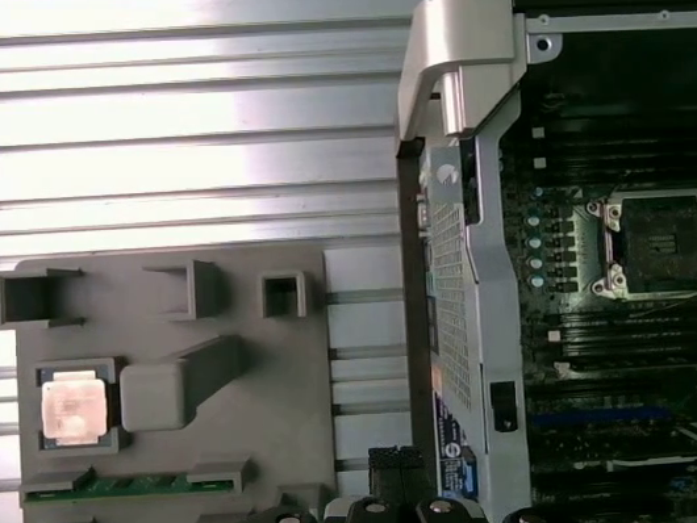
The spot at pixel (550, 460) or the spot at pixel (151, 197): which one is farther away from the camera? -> the spot at pixel (151, 197)
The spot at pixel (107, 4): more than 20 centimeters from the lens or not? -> yep
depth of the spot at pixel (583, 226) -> approximately 35.1 centimeters
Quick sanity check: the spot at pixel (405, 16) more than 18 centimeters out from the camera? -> yep
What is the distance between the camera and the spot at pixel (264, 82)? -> approximately 38.2 centimeters
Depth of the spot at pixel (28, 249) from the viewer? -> approximately 38.1 centimeters
